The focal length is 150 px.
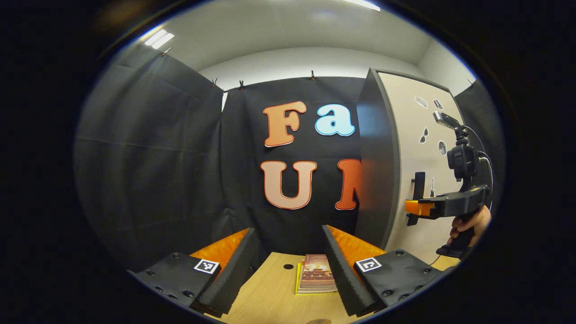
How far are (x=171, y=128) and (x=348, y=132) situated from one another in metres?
0.95

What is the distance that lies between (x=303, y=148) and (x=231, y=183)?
0.51 meters

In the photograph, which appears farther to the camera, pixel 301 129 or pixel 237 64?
pixel 237 64

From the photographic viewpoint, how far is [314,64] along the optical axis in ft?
3.40

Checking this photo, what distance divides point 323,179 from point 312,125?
1.141ft

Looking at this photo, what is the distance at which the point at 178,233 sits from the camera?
0.48 metres

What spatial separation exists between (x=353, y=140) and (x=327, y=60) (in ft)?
3.39

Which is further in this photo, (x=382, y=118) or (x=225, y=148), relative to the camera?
(x=225, y=148)

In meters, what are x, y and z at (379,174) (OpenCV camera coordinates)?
(0.298, 0.044, 0.396)

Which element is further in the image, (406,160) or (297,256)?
(297,256)

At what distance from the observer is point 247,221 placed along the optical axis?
0.85 meters

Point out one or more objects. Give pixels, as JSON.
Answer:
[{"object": "door", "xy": [416, 153]}, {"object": "table", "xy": [269, 293]}, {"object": "handle", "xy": [419, 191]}]

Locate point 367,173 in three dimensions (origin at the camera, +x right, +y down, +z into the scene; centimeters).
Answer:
(33.4, 5.3, 53.0)

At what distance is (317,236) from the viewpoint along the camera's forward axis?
0.73m

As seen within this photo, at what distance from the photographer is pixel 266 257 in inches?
32.79

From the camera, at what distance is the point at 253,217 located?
2.839ft

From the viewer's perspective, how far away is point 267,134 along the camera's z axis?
853mm

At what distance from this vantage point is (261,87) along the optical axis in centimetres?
91.9
